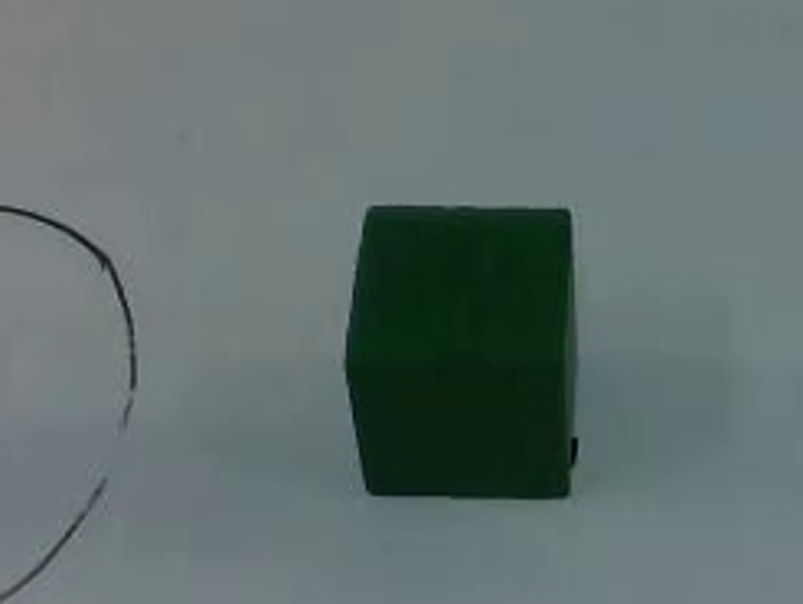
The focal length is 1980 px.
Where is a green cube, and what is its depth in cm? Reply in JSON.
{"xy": [465, 311], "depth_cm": 43.6}
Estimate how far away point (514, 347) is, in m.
0.429
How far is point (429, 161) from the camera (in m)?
0.545
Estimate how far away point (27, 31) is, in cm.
58.8
